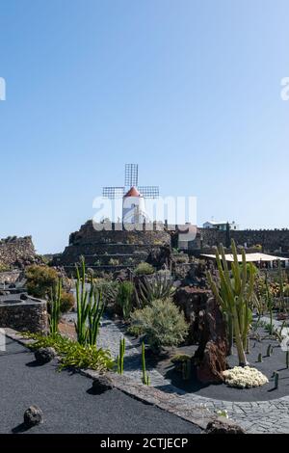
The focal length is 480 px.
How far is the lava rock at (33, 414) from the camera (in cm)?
595.7
